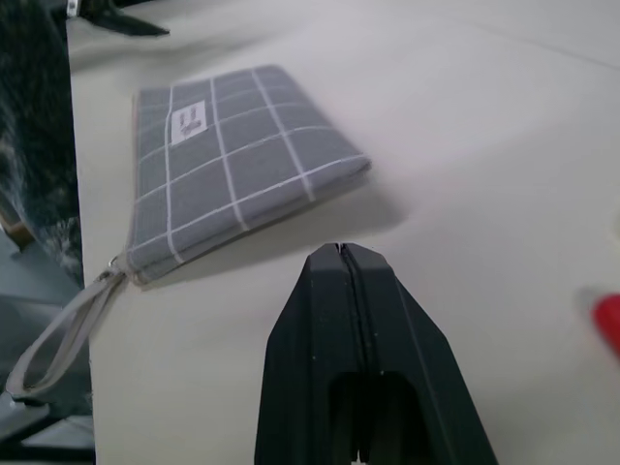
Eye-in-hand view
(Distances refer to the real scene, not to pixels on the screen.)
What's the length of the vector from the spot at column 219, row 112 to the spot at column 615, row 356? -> ~9.7 in
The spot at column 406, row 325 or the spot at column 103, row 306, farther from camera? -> the spot at column 103, row 306
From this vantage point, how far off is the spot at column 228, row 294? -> ~6.6 in
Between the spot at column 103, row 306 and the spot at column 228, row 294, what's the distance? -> ~2.3 in
